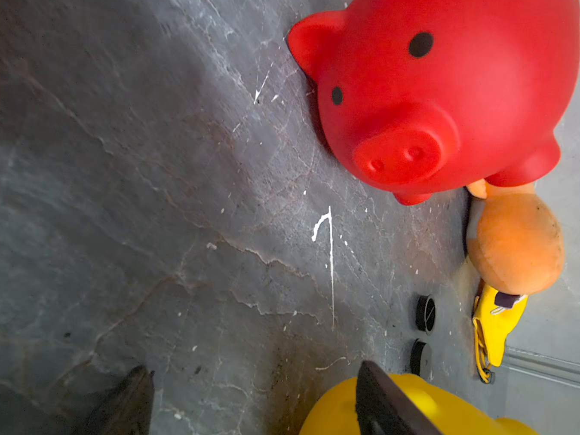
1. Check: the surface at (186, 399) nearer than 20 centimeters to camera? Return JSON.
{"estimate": true}
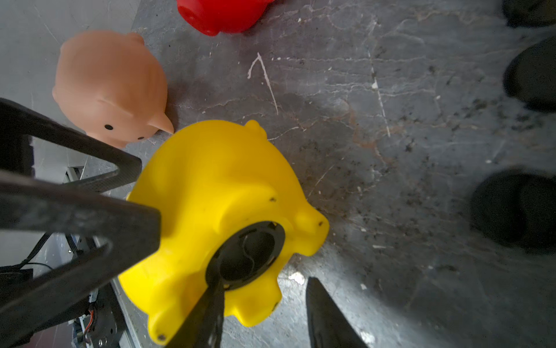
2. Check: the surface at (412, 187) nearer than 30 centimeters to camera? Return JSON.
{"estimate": true}
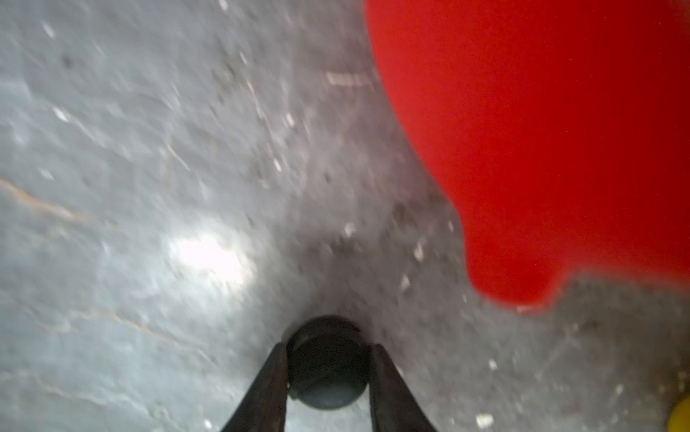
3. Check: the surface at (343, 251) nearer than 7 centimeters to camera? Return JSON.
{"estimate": false}
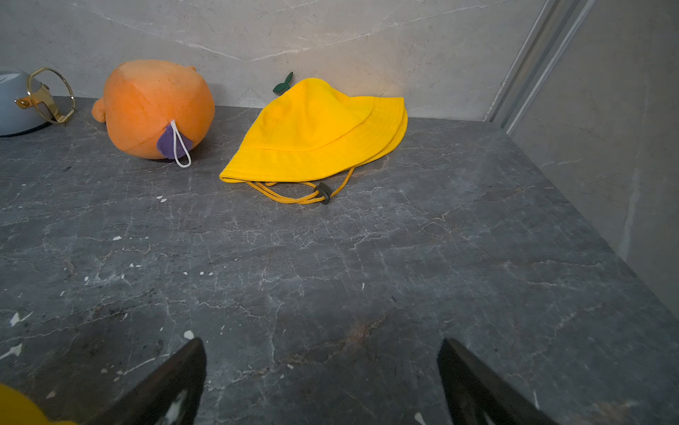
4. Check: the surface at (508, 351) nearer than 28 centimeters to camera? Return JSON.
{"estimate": true}
